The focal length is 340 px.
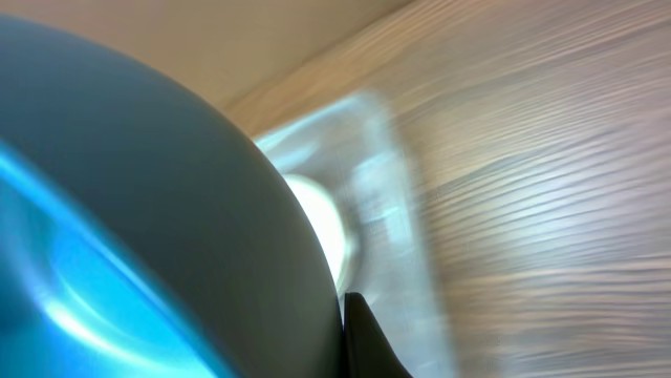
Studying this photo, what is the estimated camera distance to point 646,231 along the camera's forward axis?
29.2cm

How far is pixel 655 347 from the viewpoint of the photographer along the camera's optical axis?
276 millimetres

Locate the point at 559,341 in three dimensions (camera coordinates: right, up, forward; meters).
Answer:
(0.208, -0.141, 0.309)

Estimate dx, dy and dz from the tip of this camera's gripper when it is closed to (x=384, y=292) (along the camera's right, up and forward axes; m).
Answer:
(0.062, -0.090, 0.309)

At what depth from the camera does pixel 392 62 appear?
46.1 cm

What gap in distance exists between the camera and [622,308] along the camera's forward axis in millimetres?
291

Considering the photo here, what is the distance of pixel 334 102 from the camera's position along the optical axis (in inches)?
19.63

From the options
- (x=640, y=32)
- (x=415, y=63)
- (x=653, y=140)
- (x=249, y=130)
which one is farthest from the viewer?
(x=249, y=130)

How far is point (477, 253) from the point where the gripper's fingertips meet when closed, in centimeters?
30.8

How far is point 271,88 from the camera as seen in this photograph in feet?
1.893

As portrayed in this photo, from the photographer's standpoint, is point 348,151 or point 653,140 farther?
point 348,151

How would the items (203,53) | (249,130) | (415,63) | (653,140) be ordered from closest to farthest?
(653,140)
(415,63)
(203,53)
(249,130)

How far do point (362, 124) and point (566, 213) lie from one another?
0.258 m

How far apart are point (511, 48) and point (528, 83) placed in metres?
0.049

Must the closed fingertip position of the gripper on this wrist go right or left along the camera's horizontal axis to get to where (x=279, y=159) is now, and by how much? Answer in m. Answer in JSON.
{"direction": "left", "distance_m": 0.083}

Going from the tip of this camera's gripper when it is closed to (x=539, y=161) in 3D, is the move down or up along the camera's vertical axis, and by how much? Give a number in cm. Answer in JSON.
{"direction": "up", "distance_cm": 6.2}

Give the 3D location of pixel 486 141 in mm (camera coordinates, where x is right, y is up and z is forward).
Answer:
(172, 51, 376)

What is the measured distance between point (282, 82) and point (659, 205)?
1.626 feet

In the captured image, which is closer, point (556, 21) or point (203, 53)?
point (556, 21)

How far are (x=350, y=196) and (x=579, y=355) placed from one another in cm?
28.4

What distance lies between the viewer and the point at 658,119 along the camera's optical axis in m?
0.302

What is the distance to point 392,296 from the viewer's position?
1.306ft

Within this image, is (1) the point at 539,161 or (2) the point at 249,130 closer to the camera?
(1) the point at 539,161

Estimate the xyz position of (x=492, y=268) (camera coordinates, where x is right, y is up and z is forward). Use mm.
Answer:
(165, -83, 349)

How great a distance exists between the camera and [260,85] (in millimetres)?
593

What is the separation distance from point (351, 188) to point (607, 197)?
0.270 meters

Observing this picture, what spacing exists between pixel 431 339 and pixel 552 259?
14.7 cm
